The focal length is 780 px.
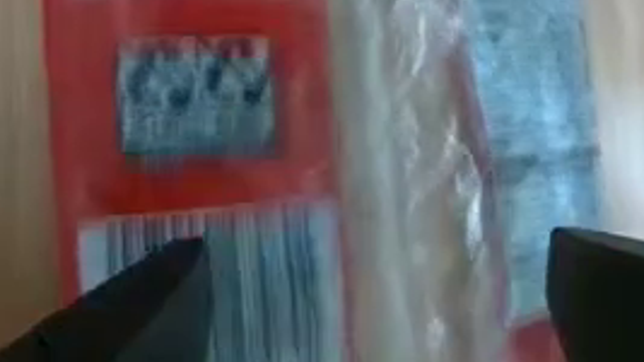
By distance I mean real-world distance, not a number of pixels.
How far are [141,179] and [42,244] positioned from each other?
2.1 centimetres

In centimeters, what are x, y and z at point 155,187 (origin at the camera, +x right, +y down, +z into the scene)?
(-2.6, 0.1, 12.1)

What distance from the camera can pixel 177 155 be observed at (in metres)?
0.12

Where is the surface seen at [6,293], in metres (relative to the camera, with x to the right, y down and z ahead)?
(-0.050, 0.018, 0.123)

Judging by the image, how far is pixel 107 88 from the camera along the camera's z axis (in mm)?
120

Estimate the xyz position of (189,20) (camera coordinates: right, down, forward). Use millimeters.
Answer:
(-22, -26, 125)

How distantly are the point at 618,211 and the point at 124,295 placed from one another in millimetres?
140

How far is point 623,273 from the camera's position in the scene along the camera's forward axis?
8.4 centimetres

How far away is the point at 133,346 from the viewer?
0.258ft

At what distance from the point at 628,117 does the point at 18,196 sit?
14.5 cm

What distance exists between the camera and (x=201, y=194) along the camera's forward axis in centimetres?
12.4

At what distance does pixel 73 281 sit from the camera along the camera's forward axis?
0.12 metres

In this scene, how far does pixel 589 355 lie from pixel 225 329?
56 millimetres

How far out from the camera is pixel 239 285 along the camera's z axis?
0.415ft

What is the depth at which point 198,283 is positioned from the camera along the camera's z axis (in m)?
0.10

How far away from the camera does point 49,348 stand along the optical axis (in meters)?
0.07

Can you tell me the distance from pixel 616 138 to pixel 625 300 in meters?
0.12
